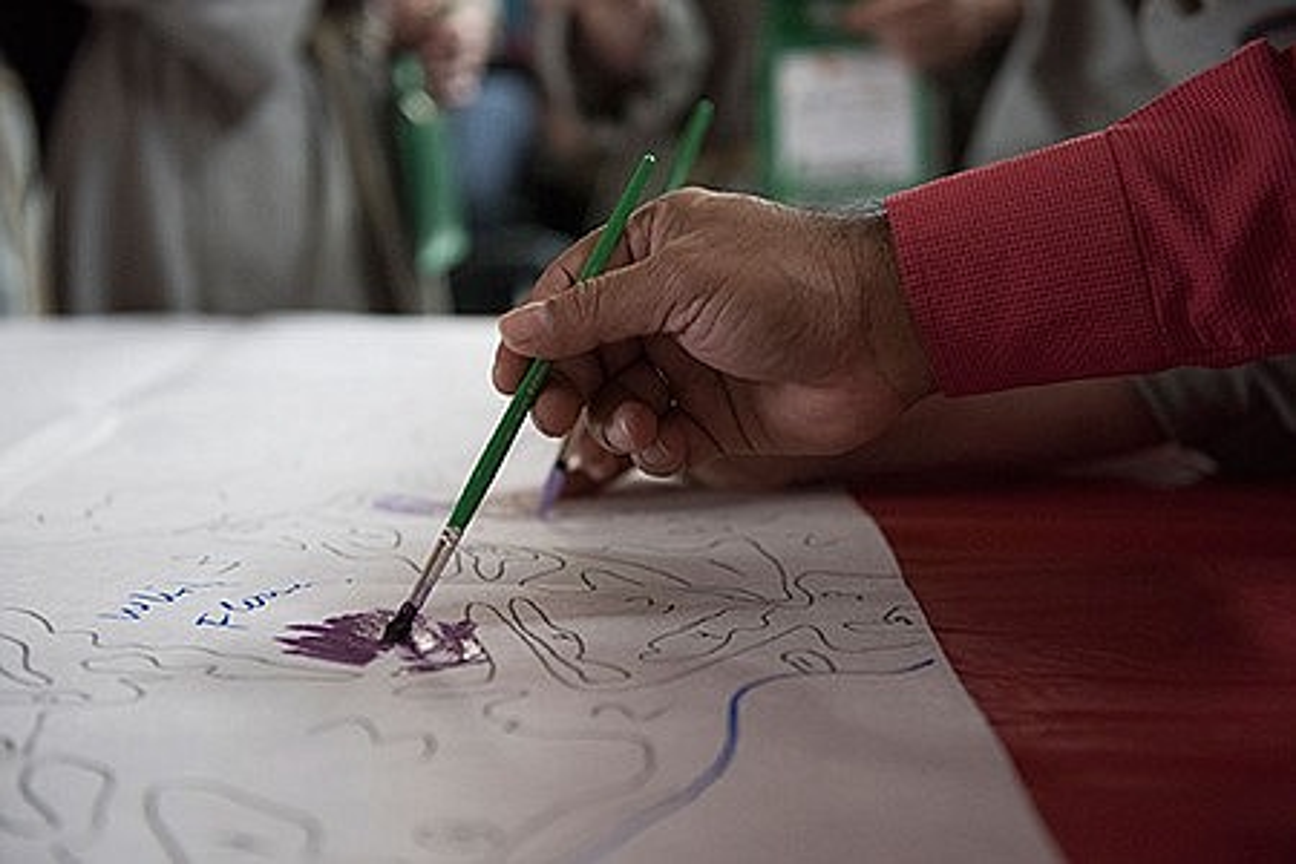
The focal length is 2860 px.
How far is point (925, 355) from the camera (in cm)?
91.2
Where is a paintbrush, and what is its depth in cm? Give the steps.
Location: (511, 424)
Edges: (390, 643), (649, 154)
Span in the image = √((649 - 390)² + (643 - 154)²) = 553 px
Physical span ≈ 17.7 cm
Depth = focal length · physical span / span in the image = 2860 · 17.7 / 553 = 91.5 cm
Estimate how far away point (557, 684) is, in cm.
81.4
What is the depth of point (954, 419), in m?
1.07
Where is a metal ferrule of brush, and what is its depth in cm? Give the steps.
Location: (436, 563)
Edges: (416, 606), (456, 528)
Span in the image = √((456 - 416)² + (606 - 528)²) = 88 px
Physical span ≈ 2.7 cm
Depth = focal length · physical span / span in the image = 2860 · 2.7 / 88 = 87.8 cm
